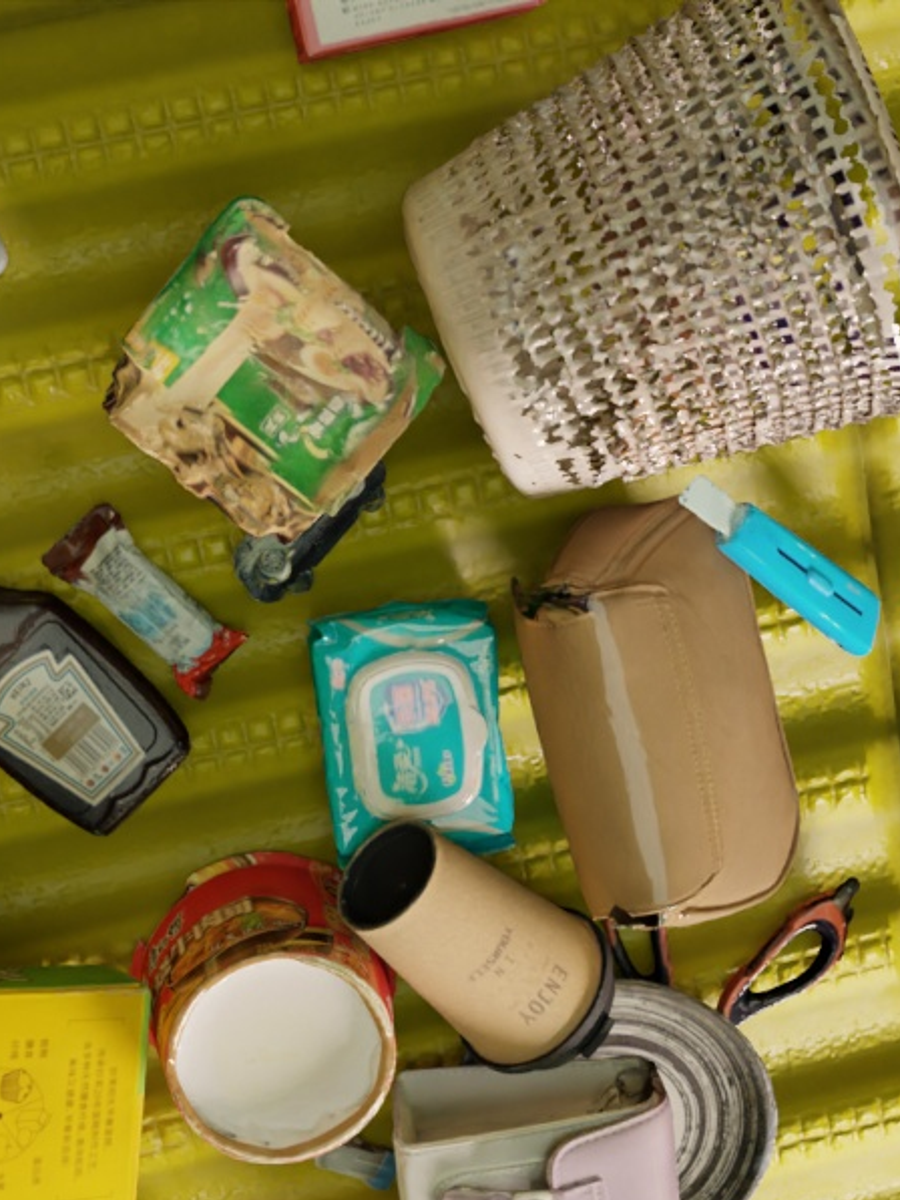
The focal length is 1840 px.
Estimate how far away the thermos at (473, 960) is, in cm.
90.8
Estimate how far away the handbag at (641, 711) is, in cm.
88.7
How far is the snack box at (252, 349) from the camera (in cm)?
83.4
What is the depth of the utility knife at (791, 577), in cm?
89.0
